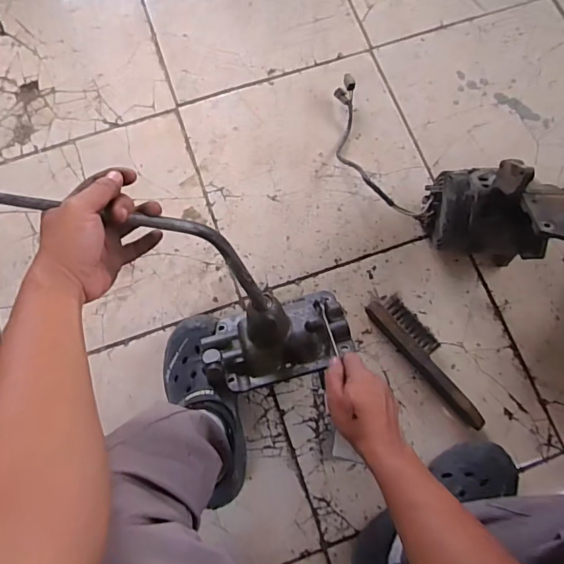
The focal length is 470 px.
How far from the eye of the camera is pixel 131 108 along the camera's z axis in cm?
89.4

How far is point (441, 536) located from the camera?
402mm

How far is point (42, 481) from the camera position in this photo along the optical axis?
25.6 centimetres

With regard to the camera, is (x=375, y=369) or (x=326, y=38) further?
(x=326, y=38)

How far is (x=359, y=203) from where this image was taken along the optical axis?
2.754 ft

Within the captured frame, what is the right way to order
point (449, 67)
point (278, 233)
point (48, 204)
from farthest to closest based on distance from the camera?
1. point (449, 67)
2. point (278, 233)
3. point (48, 204)

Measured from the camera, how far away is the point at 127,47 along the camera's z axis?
926 millimetres

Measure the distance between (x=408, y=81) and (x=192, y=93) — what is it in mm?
419

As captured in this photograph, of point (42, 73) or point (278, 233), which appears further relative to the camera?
point (42, 73)

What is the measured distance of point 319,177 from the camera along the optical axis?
0.852 m

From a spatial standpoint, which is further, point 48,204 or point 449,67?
point 449,67

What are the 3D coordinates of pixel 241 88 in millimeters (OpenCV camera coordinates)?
(-78, -372, 896)

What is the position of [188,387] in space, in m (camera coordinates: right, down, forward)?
(-0.140, 0.157, 0.695)

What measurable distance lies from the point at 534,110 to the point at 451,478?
0.679m

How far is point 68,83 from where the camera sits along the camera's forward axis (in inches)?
35.90

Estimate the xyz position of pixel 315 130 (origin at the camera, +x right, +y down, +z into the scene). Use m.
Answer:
(0.062, -0.283, 0.873)

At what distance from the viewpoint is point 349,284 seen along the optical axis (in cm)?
80.0

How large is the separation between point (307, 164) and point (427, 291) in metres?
0.314

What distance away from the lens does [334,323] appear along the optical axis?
2.240 ft

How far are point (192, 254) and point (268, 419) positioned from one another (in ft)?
1.006

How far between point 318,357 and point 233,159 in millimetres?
411

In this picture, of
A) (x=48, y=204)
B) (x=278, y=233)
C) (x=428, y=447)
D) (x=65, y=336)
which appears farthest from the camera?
(x=278, y=233)

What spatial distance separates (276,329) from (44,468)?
390mm
